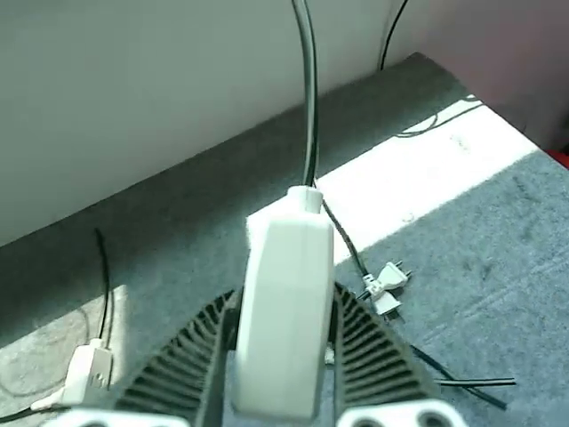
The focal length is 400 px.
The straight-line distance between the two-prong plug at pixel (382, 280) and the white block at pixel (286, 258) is 289 millimeters.
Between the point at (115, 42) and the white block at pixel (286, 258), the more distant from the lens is the point at (115, 42).
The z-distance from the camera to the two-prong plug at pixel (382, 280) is 381 millimeters.
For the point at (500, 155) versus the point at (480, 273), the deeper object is the point at (500, 155).
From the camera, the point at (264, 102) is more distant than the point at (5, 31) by 193 millimeters.
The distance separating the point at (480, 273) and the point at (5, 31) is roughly 441 millimeters.
